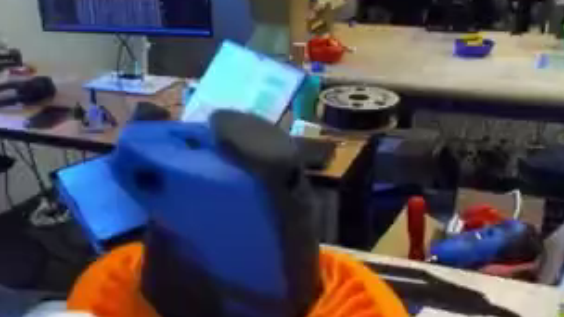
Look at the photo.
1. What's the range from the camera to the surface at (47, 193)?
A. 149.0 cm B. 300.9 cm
B
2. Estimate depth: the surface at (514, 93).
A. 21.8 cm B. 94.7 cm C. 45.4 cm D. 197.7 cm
D
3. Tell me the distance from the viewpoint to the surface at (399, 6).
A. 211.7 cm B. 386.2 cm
B
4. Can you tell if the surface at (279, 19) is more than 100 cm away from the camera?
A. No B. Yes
B
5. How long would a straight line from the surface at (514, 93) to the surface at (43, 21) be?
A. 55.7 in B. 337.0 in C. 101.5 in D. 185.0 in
A
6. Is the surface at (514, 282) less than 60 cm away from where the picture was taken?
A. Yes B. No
B
